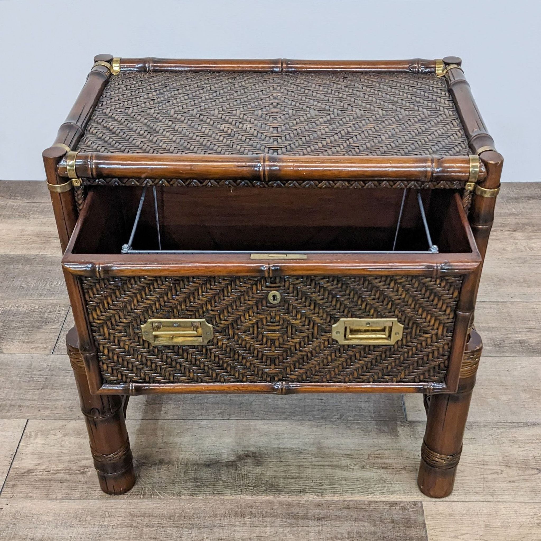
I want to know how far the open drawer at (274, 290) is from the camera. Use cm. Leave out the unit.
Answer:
153
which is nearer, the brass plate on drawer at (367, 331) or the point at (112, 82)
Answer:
brass plate on drawer at (367, 331)
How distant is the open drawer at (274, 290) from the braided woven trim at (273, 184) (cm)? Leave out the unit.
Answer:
15
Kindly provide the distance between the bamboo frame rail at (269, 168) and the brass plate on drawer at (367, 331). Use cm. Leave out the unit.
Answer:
25
